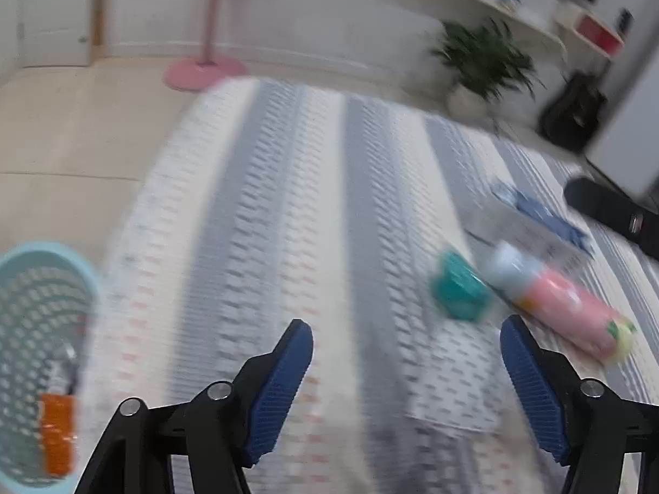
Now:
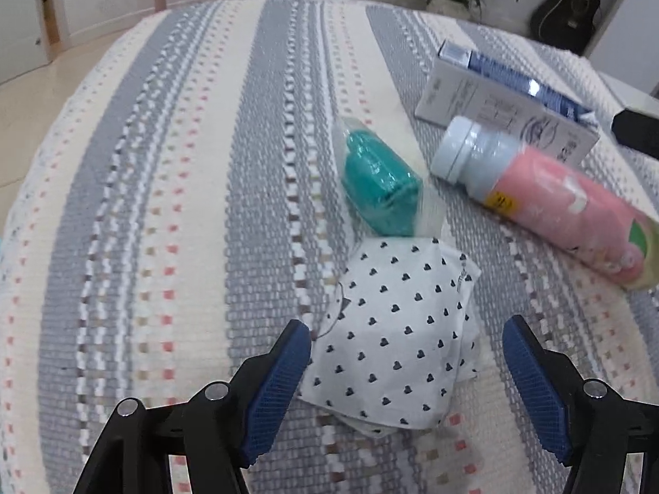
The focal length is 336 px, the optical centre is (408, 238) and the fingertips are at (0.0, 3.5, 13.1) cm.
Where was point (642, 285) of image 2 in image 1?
[614, 361]
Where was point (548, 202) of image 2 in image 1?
[556, 305]
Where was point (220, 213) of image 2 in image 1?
[341, 288]
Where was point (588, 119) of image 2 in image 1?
[589, 245]
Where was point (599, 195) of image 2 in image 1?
[590, 301]
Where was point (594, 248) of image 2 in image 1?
[582, 336]
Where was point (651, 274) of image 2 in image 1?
[620, 354]
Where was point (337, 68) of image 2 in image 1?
[410, 181]
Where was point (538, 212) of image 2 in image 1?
[549, 311]
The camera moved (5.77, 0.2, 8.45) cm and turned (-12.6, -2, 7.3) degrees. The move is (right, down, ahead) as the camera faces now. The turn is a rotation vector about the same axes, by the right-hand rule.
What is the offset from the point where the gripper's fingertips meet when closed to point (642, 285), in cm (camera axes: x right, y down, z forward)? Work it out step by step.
In image 1: (614, 361)
Lens distortion: too large to triangulate
Depth ≈ 18.6 cm
Right of the camera ≈ 16.0 cm
Down from the camera ≈ 3.2 cm
From the fingertips = (right, down, depth) - fingertips = (16.0, 3.2, 18.6) - (0.0, 3.5, 13.1) = (16.0, -0.3, 5.5) cm
Would closing now pinch that exact spot? no
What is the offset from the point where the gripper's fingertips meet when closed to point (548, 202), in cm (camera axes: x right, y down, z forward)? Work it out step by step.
In image 1: (556, 305)
Lens distortion: too large to triangulate
Depth ≈ 18.2 cm
Right of the camera ≈ 8.2 cm
Down from the camera ≈ -2.1 cm
From the fingertips = (right, down, depth) - fingertips = (8.2, -2.1, 18.2) - (0.0, 3.5, 13.1) = (8.2, -5.6, 5.1) cm
Would closing now pinch that exact spot? no
